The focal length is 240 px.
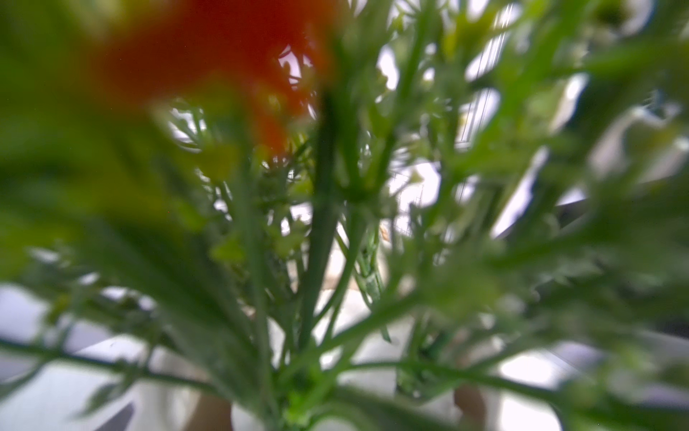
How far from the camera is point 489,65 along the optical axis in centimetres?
9.5

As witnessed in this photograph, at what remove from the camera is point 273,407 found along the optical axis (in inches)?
3.74

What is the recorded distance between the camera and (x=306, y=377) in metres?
0.071

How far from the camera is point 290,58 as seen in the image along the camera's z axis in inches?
2.58

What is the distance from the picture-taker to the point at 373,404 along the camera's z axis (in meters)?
0.064

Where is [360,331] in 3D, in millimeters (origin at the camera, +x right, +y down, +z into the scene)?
(7, 38, 83)

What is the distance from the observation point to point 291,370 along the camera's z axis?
0.304 ft

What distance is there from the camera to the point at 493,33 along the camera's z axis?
93 mm

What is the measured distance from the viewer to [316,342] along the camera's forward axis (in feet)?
0.306

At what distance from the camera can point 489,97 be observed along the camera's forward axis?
0.098 meters
